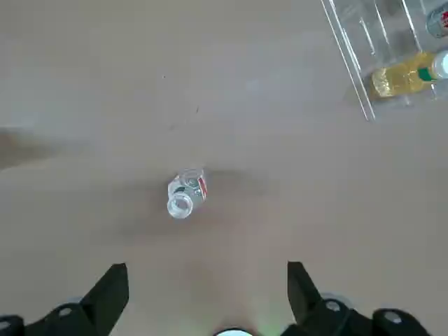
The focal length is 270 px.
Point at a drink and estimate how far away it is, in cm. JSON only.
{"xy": [411, 76], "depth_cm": 48.6}
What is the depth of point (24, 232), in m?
0.652
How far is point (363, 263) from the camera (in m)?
0.655
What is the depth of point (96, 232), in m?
0.650
